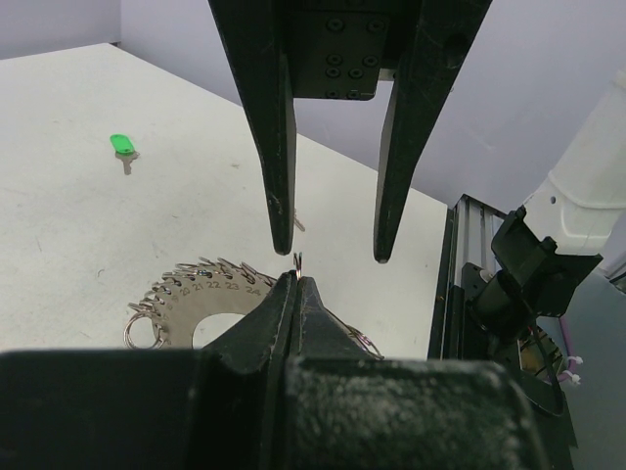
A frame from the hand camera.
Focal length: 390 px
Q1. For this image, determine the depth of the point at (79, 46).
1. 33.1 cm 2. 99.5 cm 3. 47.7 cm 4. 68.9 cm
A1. 4

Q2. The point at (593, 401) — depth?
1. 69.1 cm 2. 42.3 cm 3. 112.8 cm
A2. 2

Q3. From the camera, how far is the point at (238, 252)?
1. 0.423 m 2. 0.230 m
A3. 1

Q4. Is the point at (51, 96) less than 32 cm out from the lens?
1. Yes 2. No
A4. 2

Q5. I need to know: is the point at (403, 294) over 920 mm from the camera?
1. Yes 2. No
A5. 2

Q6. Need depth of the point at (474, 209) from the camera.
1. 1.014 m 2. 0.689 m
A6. 2

